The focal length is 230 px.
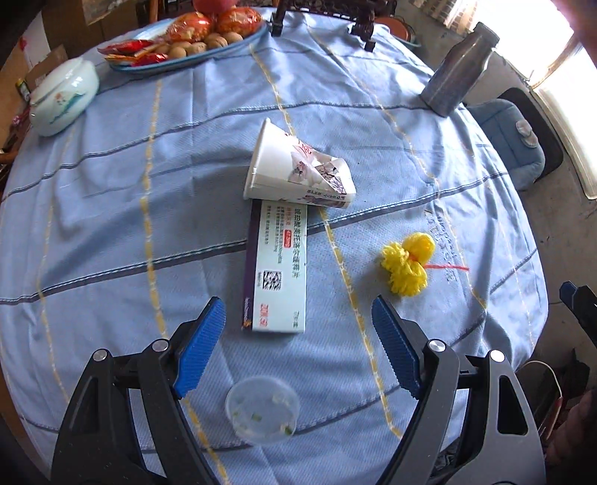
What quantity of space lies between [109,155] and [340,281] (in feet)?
0.920

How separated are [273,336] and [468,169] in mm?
367

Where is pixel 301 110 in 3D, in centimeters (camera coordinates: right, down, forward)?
(0.3, -15.5, 24.5)

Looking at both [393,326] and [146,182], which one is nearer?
[393,326]

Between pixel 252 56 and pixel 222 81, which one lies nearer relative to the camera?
pixel 222 81

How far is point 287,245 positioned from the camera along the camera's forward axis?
0.172 metres

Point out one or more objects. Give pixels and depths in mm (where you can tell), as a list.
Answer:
- yellow yarn tuft [407, 265]: 172 mm
- crushed white paper cup [295, 168]: 148 mm
- flat white carton [280, 269]: 166 mm
- blue striped tablecloth [112, 209]: 163 mm
- pale lidded bowl [63, 97]
- small clear plastic lid [261, 409]

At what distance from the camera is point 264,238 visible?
170 mm

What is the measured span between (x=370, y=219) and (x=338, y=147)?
0.292ft

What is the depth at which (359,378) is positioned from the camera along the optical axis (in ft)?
0.533

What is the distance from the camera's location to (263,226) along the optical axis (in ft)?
0.567

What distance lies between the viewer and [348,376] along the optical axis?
0.162 m

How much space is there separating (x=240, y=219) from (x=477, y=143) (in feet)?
1.464

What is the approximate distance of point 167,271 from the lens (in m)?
0.163

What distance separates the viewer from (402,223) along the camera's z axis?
21.9 centimetres

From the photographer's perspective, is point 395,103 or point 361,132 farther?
point 395,103

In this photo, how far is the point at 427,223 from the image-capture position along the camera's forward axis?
22.6 centimetres

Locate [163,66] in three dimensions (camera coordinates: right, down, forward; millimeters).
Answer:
(-198, -253, 219)
